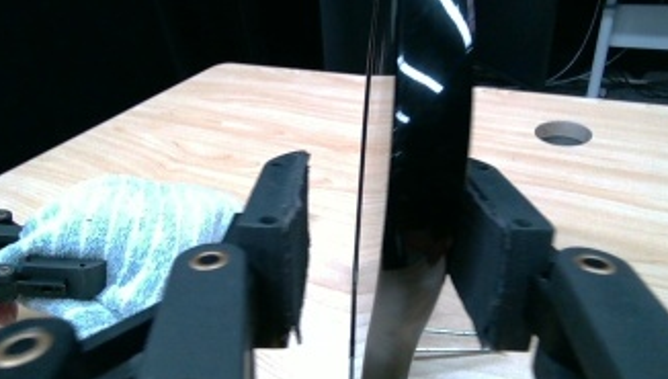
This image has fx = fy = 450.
- How far from the camera would you say the towel at <126, 216> is?
a) 1.828 m b) 0.956 m c) 0.500 m d) 0.261 m
- d
- How far does the camera sit from the spot at pixel <320, 74>?
a) 0.629 m b) 0.326 m c) 2.343 m d) 1.214 m
- a
- If I'm looking through this camera, how far away is the spot at pixel <267, 80>?
a) 0.641 m b) 0.218 m c) 0.374 m d) 1.099 m
- a
- Estimate depth: the spot at pixel <214, 265>.
a) 0.043 m b) 0.026 m c) 0.117 m d) 0.071 m
- d
- Which one is less deep in the scene, the spot at pixel <80, 287> or the spot at pixel <74, 66>?
a) the spot at pixel <74, 66> b) the spot at pixel <80, 287>
- b
- Between the spot at pixel <607, 54> and the spot at pixel <560, 220>, which is at greater depth?
a) the spot at pixel <560, 220> b) the spot at pixel <607, 54>
- b
- How far is the spot at pixel <320, 74> from the towel at <126, 216>?
a) 0.878 m b) 1.829 m c) 0.422 m d) 0.202 m
- c
